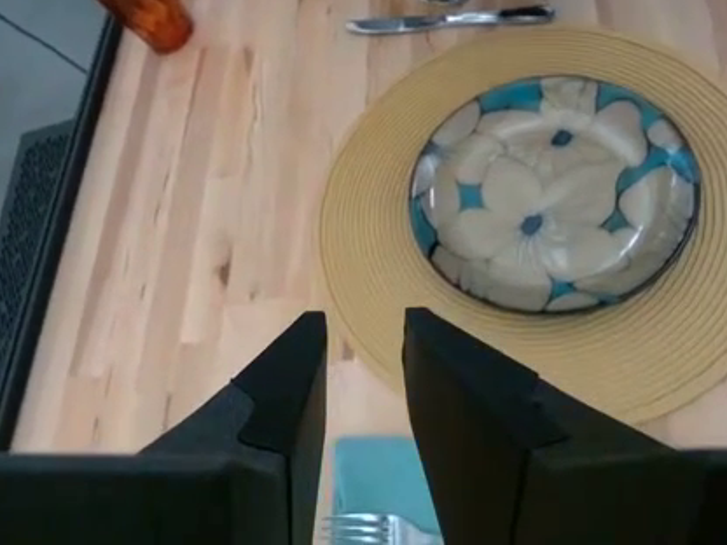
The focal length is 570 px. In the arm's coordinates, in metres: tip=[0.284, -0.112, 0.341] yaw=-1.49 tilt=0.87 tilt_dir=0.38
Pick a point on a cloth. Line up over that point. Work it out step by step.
Cloth: at (380, 469)
Spot straight below the gripper: (487, 471)
Offset right in the image ≈ -0.078 m
Offset up in the image ≈ 0.003 m
Image right, in the arm's axes = (cos(yaw), sin(yaw)) = (cos(-1.49), sin(-1.49)) = (0.081, -0.997)
Image up, in the arm's axes = (-sin(yaw), cos(yaw)) = (0.997, 0.081)
Move = offset right × image right + offset up × image up = -0.078 × (0.081, -0.997) + 0.003 × (0.997, 0.081) = (-0.003, 0.078) m
Target = tip + move = (0.284, -0.112) + (-0.003, 0.078) = (0.281, -0.034) m
Distance to move = √((-0.003)² + 0.078²) = 0.078 m
Already lined up (within 0.02 m)? 0.078 ≥ 0.02, so no
